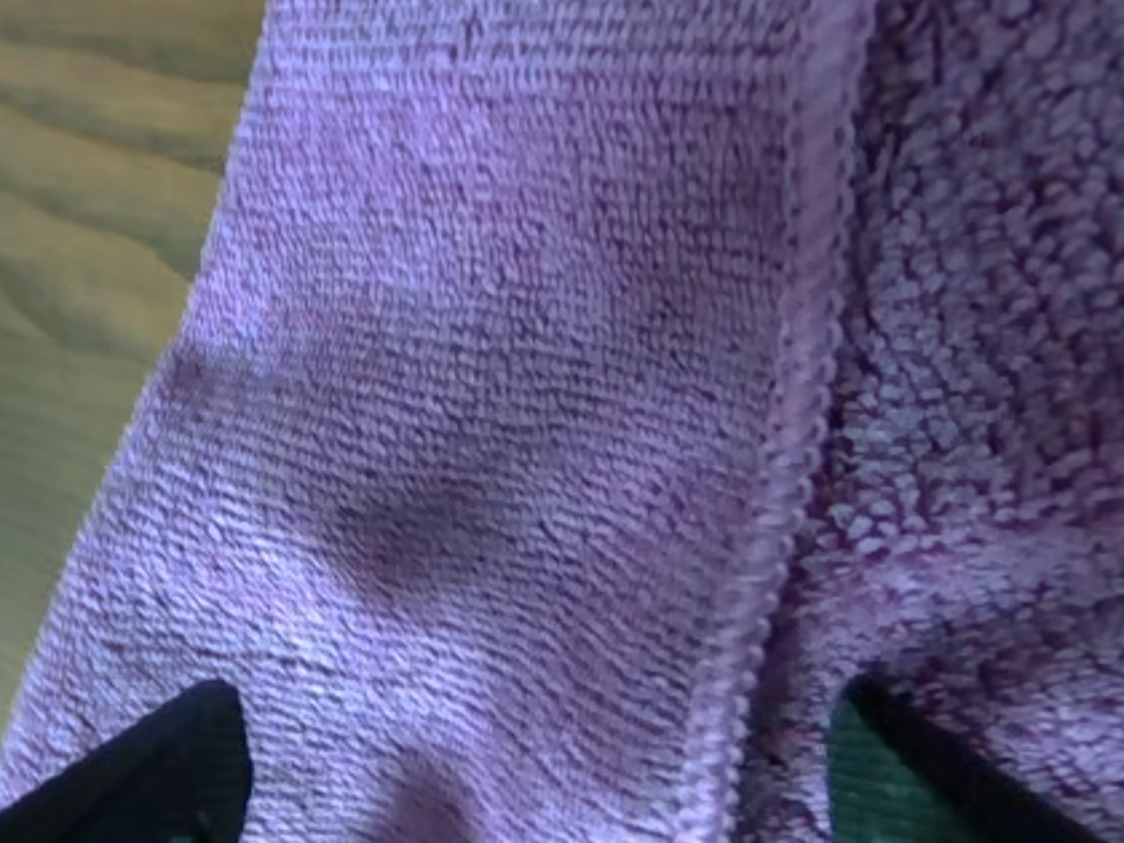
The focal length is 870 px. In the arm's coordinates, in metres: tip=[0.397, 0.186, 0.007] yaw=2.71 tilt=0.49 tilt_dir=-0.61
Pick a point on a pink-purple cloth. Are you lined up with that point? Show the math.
Pink-purple cloth: at (785, 343)
Spot straight below the gripper: (544, 728)
Error right in the picture: about 0.021 m
Error up in the picture: about 0.046 m
Picture right, in the arm's axes = (cos(yaw), sin(yaw)) = (cos(2.71), sin(2.71)) = (-0.908, 0.418)
Picture up, in the arm's axes = (-sin(yaw), cos(yaw)) = (-0.418, -0.908)
Move = error right * picture right + error up * picture up = 0.021 * (-0.908, 0.418) + 0.046 * (-0.418, -0.908) = (-0.038, -0.033) m
New position = tip + move = (0.397, 0.186) + (-0.038, -0.033) = (0.359, 0.153) m
Length of the move = sqrt((-0.038)^2 + (-0.033)^2) = 0.050 m
Lined up (within 0.02 m)? 0.050 >= 0.02, so no
